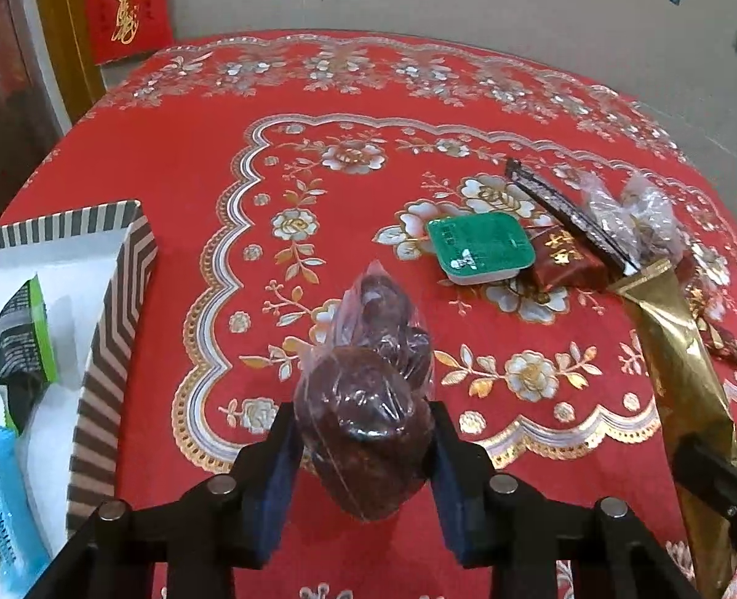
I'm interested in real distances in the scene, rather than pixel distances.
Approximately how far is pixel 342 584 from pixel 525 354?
5.48 inches

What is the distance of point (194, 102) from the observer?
1.013 feet

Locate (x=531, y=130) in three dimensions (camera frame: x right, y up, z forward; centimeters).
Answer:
(16.7, 17.3, 33.5)

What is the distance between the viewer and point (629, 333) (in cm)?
20.0

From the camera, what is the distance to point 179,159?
251 mm

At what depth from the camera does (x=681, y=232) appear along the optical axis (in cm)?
28.0

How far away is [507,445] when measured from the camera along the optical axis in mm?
155

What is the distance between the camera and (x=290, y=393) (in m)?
0.159

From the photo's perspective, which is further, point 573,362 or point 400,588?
point 573,362

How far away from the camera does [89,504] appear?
0.319ft

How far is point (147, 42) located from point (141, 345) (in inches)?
22.38

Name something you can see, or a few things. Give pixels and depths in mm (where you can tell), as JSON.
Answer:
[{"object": "striped tray", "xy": [109, 335], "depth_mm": 134}, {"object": "clear date bag", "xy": [364, 402]}]

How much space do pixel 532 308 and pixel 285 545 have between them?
0.173 meters

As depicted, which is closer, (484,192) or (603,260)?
(603,260)

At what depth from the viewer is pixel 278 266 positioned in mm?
198

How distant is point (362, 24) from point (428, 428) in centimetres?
60.3

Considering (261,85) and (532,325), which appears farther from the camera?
(261,85)

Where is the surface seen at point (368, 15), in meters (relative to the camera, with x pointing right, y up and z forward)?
(0.002, 0.440, 0.467)
